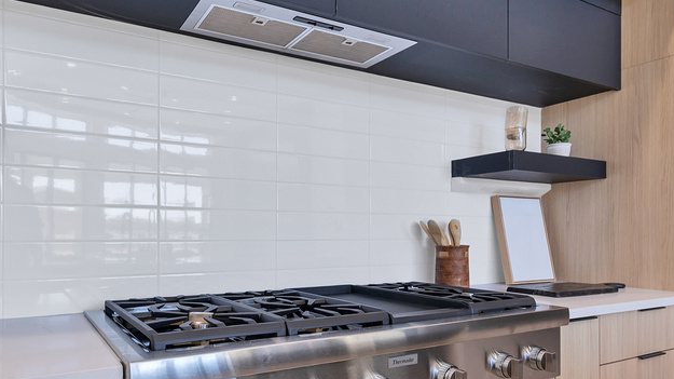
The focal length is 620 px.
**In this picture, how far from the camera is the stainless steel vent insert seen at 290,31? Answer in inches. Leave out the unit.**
72.8

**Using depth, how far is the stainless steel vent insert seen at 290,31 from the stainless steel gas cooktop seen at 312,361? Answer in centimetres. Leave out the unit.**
102.2

